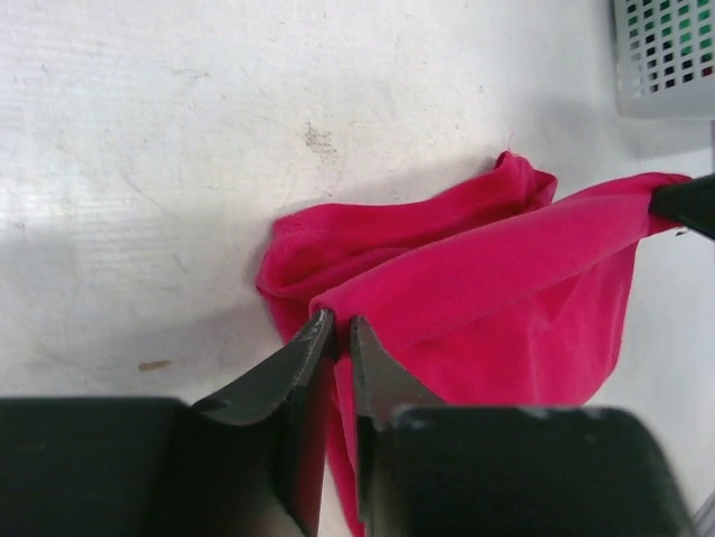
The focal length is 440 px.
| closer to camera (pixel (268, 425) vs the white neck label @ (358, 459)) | Not in this picture. |
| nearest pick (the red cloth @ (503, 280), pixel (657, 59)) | The red cloth @ (503, 280). |
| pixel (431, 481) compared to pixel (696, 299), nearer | Pixel (431, 481). |
